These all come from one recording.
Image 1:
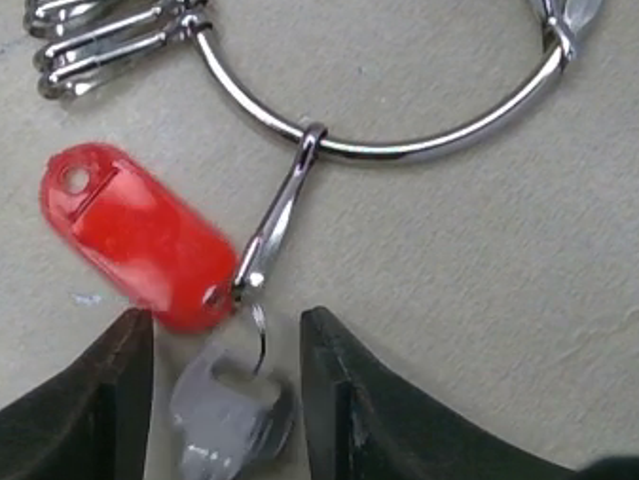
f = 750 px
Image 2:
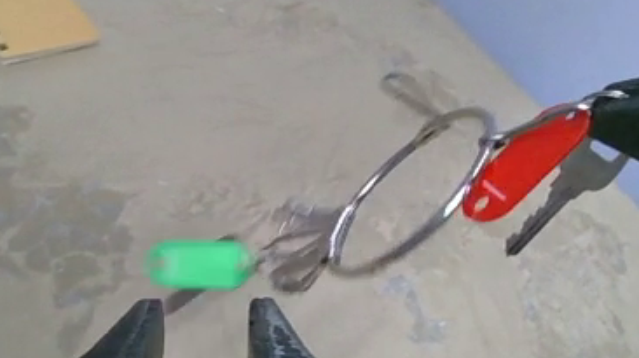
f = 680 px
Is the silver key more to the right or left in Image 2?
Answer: right
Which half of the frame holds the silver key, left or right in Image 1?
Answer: left
